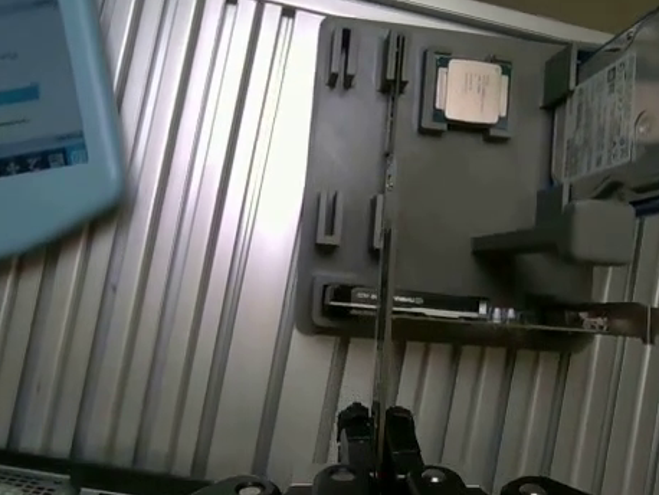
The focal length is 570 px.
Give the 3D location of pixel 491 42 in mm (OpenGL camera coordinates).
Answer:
(113, 143, -398)

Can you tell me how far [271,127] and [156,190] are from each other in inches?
3.46

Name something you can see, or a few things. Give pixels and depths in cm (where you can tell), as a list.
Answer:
- holder (351,156): 38.4 cm
- ram (386,199)

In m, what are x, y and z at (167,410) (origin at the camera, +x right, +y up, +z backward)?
(-0.106, -0.107, -0.366)

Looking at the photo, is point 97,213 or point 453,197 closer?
point 97,213

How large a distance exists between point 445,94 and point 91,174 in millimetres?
231

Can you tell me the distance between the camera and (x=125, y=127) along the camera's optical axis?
1.234 ft

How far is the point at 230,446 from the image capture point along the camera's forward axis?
0.369 meters

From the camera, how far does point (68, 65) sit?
33.7 cm

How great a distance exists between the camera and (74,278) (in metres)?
0.366

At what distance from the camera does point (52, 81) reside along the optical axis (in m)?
0.338

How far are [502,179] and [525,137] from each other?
0.035m

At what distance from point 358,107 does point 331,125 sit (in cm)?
2.3

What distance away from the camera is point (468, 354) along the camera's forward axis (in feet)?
1.285

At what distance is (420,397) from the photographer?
386mm

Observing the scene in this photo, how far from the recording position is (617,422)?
1.305ft

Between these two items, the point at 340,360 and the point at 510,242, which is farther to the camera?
the point at 340,360

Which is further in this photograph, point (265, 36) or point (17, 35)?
point (265, 36)
